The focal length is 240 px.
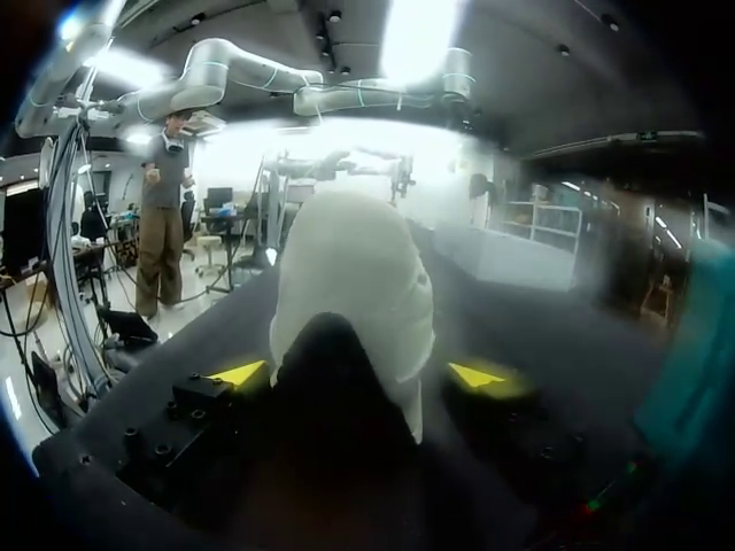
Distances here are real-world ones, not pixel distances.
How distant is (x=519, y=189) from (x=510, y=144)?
3.463ft

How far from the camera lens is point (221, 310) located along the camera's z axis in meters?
0.238

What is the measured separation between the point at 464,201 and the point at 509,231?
4.108ft

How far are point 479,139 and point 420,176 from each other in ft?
5.333

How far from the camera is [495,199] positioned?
437.2cm

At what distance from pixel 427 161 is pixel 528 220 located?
224.3 cm

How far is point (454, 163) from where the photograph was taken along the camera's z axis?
4.174 metres

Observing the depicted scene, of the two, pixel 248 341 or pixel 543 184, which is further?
pixel 543 184

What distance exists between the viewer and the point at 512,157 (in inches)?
160.28

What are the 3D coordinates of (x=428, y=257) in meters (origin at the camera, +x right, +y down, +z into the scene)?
(0.183, -0.056, 0.627)

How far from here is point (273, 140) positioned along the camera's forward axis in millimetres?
3844

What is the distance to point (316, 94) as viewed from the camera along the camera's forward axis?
602mm

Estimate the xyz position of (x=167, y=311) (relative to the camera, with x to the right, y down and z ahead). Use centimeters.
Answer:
(-167.4, 28.6, 160.3)

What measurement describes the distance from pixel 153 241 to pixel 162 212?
24.3 centimetres

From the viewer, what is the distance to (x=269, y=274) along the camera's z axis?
37.4cm

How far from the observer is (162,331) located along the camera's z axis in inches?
52.04

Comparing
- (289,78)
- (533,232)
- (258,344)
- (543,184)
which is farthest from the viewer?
(543,184)

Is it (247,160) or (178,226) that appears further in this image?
(247,160)

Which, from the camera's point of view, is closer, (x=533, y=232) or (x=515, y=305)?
(x=515, y=305)

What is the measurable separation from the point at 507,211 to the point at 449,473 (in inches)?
219.89

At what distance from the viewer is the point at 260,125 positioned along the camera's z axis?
3714 millimetres

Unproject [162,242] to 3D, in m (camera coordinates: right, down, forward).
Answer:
(-1.580, -0.288, 1.452)

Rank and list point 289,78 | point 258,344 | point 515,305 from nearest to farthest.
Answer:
1. point 258,344
2. point 515,305
3. point 289,78
